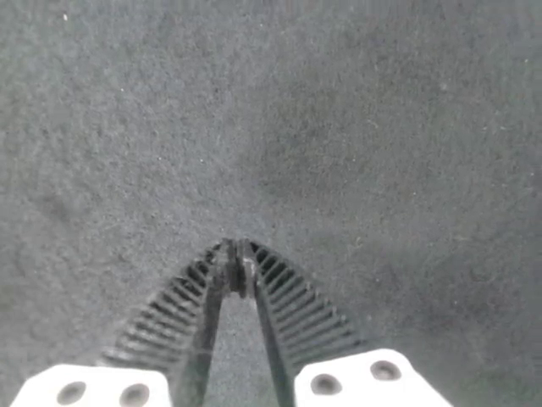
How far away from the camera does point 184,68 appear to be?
0.454 feet

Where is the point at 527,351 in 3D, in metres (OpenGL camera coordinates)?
(0.108, -0.064, -0.158)

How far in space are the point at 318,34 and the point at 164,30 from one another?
5.4 cm

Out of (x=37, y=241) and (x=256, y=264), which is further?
(x=37, y=241)

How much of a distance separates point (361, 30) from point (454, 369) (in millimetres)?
139

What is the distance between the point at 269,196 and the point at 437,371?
10.1 cm

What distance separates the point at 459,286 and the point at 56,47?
0.18 m

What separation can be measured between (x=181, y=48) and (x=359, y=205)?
8.7 cm

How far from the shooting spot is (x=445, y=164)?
0.477 feet

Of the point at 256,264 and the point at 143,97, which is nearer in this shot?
the point at 256,264

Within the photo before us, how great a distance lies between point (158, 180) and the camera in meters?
0.14

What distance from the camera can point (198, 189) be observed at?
0.15 meters

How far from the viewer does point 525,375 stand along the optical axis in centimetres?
16.0

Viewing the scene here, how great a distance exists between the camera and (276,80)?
0.457ft

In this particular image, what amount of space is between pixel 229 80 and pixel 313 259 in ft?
0.24

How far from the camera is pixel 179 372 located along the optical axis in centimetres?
8.1

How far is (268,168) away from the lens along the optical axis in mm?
145

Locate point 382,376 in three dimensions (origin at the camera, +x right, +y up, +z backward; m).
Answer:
(0.024, -0.036, -0.079)

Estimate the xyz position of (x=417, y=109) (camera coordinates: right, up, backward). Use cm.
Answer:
(5.5, 3.2, -14.2)

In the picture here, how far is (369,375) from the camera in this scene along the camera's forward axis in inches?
3.02
